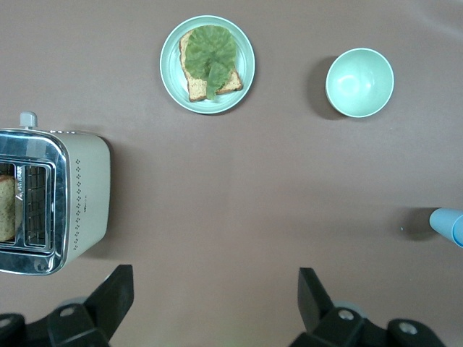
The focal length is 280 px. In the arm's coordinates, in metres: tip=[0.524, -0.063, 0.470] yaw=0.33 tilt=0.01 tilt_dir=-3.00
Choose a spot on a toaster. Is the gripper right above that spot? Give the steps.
Toaster: pixel (55, 173)
Spot straight below the gripper: (231, 186)
Error right in the picture ≈ -0.286 m
Error up in the picture ≈ 0.048 m
Picture right, in the arm's axes = (cos(yaw), sin(yaw)) = (cos(0.33), sin(0.33)) = (0.946, 0.324)
Picture up, in the arm's axes = (-sin(yaw), cos(yaw)) = (-0.324, 0.946)
Move = error right × picture right + error up × picture up = -0.286 × (0.946, 0.324) + 0.048 × (-0.324, 0.946) = (-0.286, -0.047) m
Target = tip + move = (0.524, -0.063) + (-0.286, -0.047) = (0.238, -0.110) m
Length of the move = √((-0.286)² + (-0.047)²) = 0.290 m
Lined up (within 0.02 m)? 0.290 ≥ 0.02, so no
